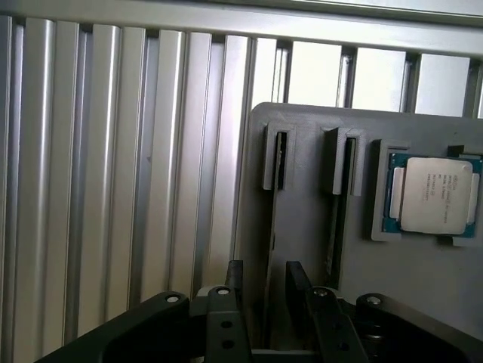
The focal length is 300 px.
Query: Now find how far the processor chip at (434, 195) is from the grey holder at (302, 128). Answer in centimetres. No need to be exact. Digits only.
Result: 8
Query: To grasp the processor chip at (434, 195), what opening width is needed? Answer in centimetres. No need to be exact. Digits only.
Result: 4
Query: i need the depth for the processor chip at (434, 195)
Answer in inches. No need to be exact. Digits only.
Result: 6
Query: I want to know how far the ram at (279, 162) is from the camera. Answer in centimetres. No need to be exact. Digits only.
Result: 16
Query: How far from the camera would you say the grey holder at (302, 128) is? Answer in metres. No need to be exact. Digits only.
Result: 0.17
